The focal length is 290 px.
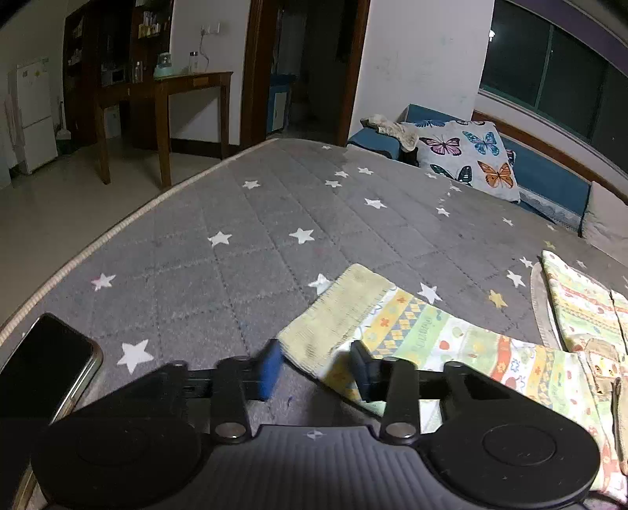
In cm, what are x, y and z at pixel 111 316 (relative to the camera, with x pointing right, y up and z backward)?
(-14.7, -2.9, -17.1)

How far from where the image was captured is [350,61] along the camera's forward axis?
4.982 feet

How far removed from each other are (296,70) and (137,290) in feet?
12.956

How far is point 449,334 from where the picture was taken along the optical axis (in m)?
0.190

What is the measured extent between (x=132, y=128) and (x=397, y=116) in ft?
8.721

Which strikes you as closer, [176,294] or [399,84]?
[176,294]

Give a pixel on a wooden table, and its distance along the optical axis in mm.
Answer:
(165, 101), 1327 mm

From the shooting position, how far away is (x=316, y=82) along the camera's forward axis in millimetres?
3014

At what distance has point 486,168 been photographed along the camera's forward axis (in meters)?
1.247

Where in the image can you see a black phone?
(42, 368)

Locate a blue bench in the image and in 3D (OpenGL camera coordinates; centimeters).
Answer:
(549, 176), at (148.5, 63.4, -134.5)

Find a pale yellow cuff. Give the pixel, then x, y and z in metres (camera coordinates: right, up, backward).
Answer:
(334, 314), at (0.012, -0.026, -0.196)

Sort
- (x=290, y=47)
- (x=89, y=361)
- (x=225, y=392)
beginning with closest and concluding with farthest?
(x=225, y=392) < (x=89, y=361) < (x=290, y=47)

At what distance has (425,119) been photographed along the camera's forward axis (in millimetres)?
1493

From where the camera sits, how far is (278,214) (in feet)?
0.977

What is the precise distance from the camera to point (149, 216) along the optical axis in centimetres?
27.2

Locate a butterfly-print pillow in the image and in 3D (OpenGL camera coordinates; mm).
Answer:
(467, 156), at (765, 604, -1257)

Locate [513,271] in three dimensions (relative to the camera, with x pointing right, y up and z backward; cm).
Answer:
(22.4, 0.4, -27.9)

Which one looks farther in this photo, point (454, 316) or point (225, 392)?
point (454, 316)

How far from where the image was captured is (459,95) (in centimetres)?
143.9

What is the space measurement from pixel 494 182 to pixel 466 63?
2.811ft

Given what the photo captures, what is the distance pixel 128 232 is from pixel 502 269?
15.68 inches
